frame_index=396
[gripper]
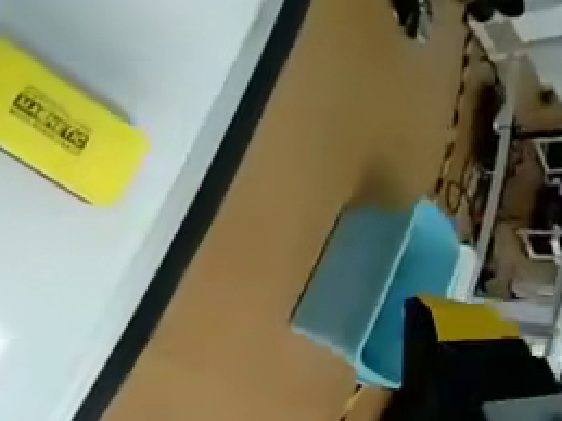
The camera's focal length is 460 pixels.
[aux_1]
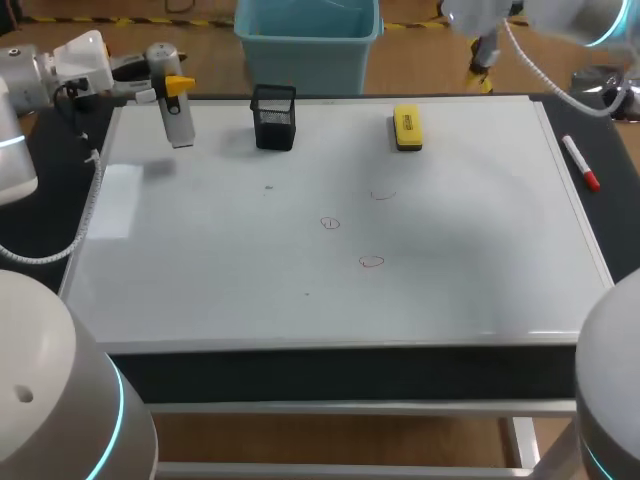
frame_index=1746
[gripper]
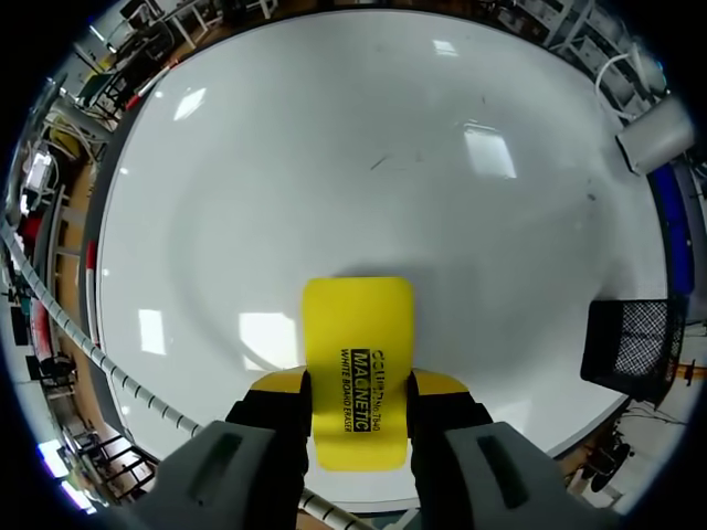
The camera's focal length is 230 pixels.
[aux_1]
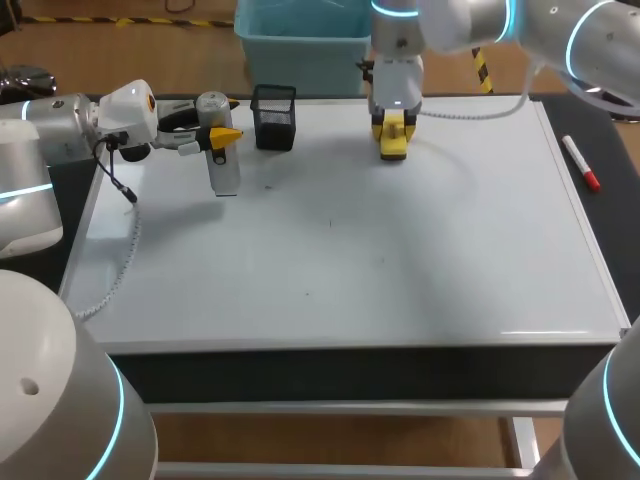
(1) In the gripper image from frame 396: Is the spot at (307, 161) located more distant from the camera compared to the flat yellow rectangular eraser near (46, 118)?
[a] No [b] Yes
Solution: [b] Yes
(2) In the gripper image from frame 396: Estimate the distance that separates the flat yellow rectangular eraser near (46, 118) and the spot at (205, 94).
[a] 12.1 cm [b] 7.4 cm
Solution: [a] 12.1 cm
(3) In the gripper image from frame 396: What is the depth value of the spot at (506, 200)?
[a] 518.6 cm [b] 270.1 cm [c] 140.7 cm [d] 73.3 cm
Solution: [b] 270.1 cm
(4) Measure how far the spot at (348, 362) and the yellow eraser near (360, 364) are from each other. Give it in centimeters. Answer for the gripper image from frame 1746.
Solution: 0.5 cm
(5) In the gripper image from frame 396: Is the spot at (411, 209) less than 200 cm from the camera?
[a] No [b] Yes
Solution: [b] Yes
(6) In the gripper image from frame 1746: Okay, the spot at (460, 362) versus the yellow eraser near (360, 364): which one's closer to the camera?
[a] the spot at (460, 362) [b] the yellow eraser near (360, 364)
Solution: [b] the yellow eraser near (360, 364)
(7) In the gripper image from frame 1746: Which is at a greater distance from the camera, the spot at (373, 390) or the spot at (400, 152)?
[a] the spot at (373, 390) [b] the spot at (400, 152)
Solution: [b] the spot at (400, 152)
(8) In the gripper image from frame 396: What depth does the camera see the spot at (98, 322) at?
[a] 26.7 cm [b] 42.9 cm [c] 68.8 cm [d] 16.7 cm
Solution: [a] 26.7 cm
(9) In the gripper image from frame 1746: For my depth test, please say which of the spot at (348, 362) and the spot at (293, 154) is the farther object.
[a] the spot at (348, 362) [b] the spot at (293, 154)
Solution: [b] the spot at (293, 154)
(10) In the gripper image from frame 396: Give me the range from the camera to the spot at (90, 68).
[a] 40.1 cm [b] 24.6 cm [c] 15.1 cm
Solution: [b] 24.6 cm
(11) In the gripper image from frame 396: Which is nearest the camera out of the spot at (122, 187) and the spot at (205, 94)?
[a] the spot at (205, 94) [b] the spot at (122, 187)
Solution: [b] the spot at (122, 187)
